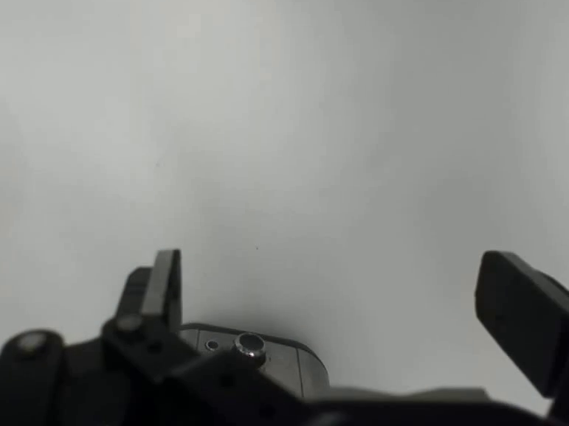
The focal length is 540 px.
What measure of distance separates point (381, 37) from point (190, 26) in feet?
0.433

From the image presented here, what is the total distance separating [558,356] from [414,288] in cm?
31.8

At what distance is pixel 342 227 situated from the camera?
42.7 cm

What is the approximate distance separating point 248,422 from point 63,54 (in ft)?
1.195

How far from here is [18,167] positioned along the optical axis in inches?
15.89

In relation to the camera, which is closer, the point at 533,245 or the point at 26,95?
the point at 26,95

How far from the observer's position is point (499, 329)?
0.157m

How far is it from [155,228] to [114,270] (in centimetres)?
5.2

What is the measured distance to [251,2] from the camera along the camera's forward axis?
1.216 ft

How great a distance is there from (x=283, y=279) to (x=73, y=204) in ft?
0.585

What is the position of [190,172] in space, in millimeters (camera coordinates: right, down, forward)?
(-72, -31, 409)

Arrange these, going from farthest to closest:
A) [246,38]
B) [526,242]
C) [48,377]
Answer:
[526,242], [246,38], [48,377]

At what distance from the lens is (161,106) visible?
392mm

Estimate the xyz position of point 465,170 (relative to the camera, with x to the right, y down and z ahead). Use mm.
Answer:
(132, -31, 416)

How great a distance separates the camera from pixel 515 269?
0.498 ft

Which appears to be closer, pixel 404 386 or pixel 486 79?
pixel 486 79

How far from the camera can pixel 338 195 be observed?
41.9cm

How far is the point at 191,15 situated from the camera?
14.63 inches

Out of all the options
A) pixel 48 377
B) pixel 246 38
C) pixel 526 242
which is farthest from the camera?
pixel 526 242

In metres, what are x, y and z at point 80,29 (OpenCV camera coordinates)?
(-0.145, -0.130, 0.371)

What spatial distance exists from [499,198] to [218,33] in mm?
241

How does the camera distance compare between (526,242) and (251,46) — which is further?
(526,242)

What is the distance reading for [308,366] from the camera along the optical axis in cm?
41.0
